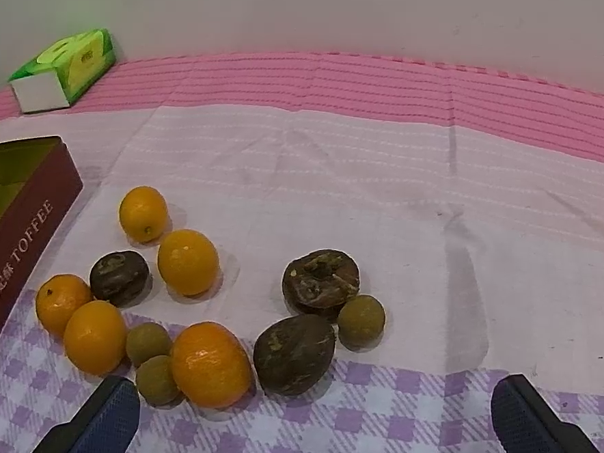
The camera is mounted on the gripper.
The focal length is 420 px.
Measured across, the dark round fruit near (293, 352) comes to 39 millimeters.
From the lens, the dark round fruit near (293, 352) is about 189 millimeters away.
